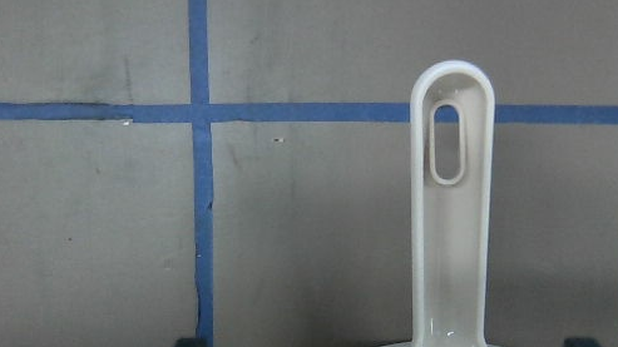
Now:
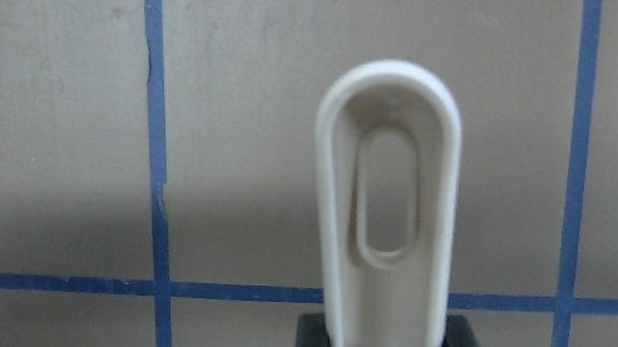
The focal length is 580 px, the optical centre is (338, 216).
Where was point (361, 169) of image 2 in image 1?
moved
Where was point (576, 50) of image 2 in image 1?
out of view
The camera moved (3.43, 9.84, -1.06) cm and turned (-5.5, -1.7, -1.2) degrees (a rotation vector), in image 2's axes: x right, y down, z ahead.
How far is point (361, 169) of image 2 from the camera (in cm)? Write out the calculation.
In image 1: it moved, so can't triangulate
Depth by eye ≈ 14.6 cm
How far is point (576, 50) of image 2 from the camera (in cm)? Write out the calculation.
In image 1: out of view, so can't triangulate
Depth by eye ≈ 31.9 cm
